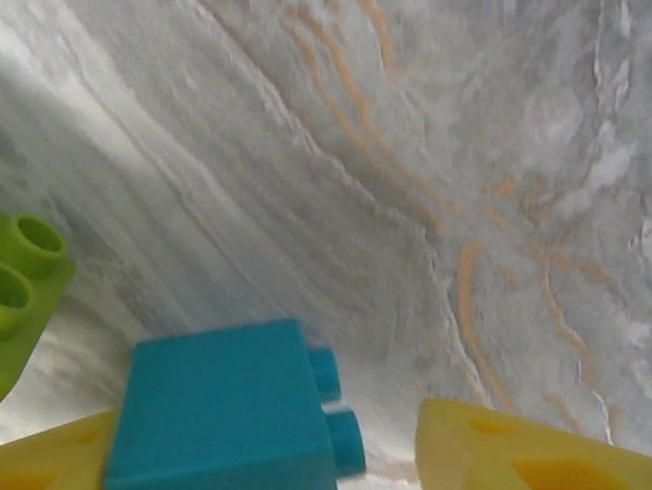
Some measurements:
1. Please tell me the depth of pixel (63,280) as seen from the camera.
It's roughly 8.1 cm from the lens.
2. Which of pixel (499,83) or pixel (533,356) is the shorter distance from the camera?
Pixel (499,83) is nearer.
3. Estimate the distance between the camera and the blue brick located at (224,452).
Somewhere near 7.1 cm.
